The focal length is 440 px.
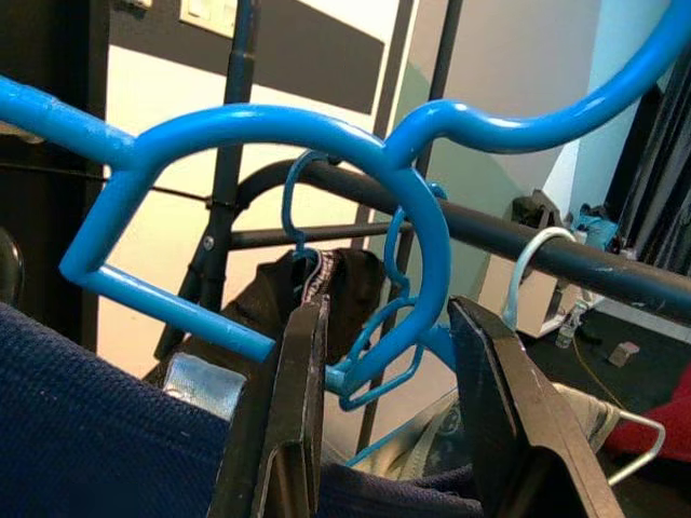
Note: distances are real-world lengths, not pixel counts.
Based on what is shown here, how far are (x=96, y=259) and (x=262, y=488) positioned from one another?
0.077 meters

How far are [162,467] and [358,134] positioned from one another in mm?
87

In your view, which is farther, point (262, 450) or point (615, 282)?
point (615, 282)

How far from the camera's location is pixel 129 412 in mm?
96

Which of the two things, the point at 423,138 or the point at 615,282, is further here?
the point at 615,282

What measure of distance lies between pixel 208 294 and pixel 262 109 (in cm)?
29.8

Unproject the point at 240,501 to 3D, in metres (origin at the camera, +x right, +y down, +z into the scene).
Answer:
(-0.015, 0.035, 0.062)

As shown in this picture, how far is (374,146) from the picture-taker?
0.096 m

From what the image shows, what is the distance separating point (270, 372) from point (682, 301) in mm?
210

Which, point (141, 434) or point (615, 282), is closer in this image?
point (141, 434)

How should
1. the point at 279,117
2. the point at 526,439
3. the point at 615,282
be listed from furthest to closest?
the point at 615,282
the point at 279,117
the point at 526,439

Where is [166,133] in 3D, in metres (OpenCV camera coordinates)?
(-0.039, -0.026, 0.095)

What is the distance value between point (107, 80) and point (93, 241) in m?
0.804

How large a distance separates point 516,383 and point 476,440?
0.052ft

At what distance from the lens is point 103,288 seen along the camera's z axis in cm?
11.4

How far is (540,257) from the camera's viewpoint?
0.780 ft

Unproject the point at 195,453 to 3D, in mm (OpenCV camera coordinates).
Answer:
(-33, 44, 96)

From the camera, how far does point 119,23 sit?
2.479 feet

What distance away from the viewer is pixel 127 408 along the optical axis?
9.6 cm

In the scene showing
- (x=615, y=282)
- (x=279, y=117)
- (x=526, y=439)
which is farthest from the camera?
(x=615, y=282)

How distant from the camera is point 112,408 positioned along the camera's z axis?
9.5cm

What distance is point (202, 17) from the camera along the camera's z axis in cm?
82.3

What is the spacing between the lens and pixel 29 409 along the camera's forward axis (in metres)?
0.093
